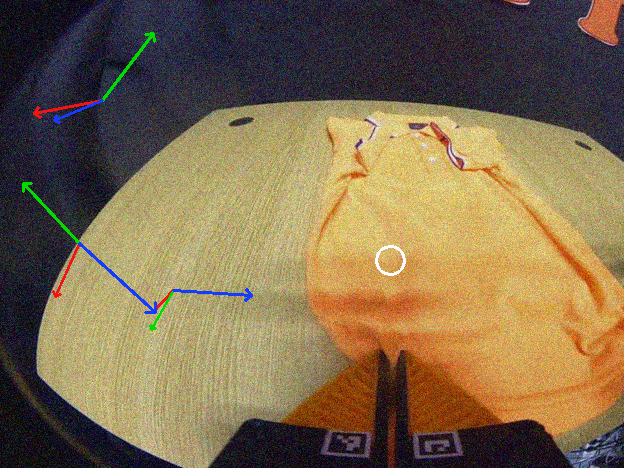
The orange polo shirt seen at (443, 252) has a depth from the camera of 23.2 centimetres.
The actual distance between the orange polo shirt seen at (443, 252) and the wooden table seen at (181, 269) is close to 25.4 centimetres.
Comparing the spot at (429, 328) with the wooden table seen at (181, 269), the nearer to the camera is the spot at (429, 328).
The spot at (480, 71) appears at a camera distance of 48.0 centimetres.
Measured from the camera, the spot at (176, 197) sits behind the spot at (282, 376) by 18.6 centimetres.
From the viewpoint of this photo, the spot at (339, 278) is 22.8 centimetres away.
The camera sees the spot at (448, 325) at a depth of 17.8 centimetres.
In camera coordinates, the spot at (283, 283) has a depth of 23.4 centimetres.
